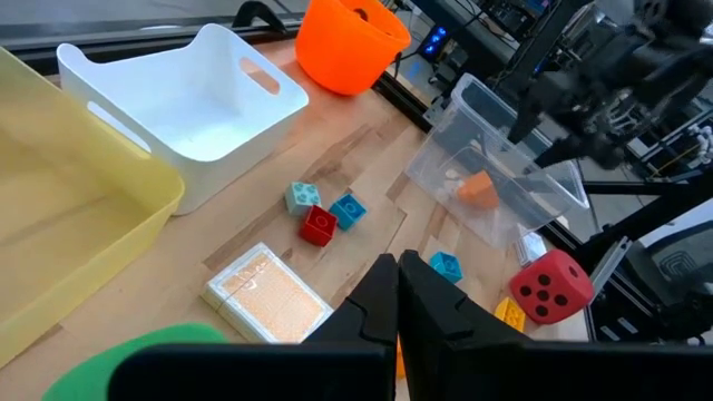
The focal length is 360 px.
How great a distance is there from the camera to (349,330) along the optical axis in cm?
6.2

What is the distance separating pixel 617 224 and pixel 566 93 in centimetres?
41.1

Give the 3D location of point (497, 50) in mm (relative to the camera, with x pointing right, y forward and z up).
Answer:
(436, 1134, 486)

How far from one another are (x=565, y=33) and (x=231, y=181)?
2.314 feet

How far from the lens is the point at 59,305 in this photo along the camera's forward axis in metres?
0.207

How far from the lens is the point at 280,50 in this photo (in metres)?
0.613

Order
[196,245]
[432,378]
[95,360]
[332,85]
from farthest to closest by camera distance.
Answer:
[332,85], [196,245], [95,360], [432,378]

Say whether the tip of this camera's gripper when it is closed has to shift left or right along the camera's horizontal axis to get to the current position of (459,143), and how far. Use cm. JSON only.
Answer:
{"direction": "right", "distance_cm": 13.3}

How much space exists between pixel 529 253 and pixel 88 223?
0.616 meters

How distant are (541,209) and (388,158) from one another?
242mm

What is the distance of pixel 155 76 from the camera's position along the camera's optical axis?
1.173ft

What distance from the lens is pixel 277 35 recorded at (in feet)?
2.036

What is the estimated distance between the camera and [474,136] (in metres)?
0.503

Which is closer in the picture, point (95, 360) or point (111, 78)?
point (95, 360)

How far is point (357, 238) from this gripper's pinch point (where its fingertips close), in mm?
318

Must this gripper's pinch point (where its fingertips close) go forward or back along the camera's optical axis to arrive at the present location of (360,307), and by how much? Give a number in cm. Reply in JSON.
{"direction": "back", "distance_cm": 3.9}

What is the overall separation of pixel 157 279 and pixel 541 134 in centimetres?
59.2

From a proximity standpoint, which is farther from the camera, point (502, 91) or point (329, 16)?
point (502, 91)

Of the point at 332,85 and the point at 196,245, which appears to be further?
the point at 332,85

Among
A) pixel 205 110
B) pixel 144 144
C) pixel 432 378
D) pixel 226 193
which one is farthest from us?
pixel 205 110

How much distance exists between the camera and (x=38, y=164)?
0.276m

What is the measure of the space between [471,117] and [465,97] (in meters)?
0.191

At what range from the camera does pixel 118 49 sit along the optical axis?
0.373 m

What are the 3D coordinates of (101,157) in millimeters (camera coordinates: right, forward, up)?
(-199, 276, 36)

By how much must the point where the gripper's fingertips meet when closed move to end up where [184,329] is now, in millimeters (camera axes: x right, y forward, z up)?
(-105, 85, -49)

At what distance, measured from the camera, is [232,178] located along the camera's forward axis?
1.188 feet

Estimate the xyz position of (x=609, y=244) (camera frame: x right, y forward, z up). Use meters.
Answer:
(0.496, 0.707, -0.079)
